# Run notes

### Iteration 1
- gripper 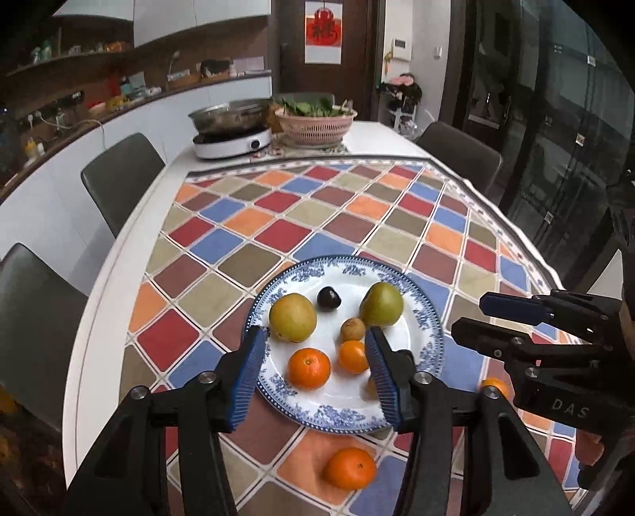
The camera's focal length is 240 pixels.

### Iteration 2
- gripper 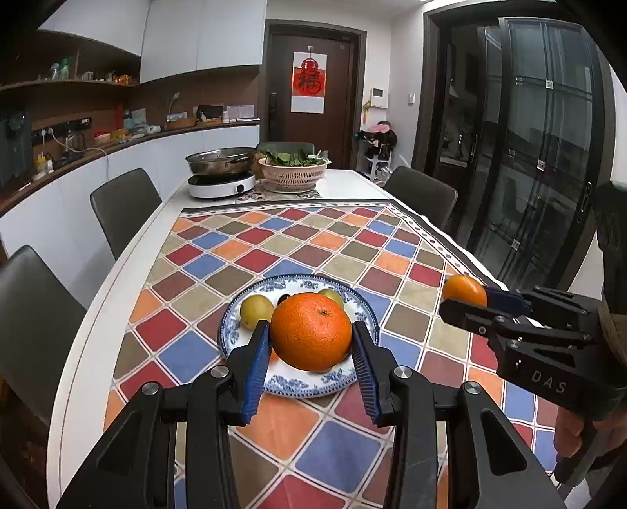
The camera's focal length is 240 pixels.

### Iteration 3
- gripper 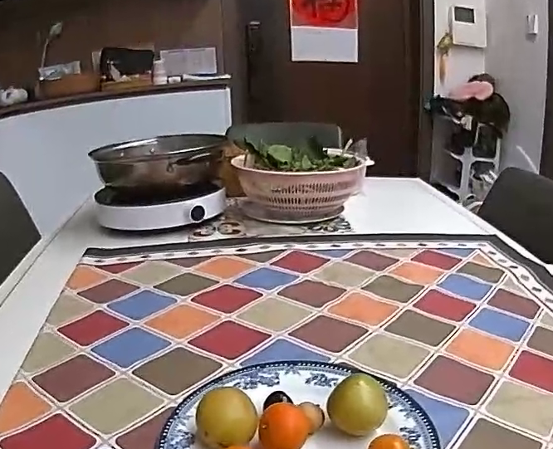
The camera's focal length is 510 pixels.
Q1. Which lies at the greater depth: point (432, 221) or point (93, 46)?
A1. point (93, 46)

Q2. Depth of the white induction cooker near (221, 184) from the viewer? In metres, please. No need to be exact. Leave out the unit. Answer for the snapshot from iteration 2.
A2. 0.70

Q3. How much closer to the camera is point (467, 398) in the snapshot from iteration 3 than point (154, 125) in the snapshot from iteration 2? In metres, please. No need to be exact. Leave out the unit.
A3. 1.11

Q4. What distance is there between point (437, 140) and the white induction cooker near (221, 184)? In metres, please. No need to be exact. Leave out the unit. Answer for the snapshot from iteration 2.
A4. 1.79

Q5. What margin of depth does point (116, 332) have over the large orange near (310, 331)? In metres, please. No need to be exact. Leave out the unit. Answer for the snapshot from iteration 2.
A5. 0.19

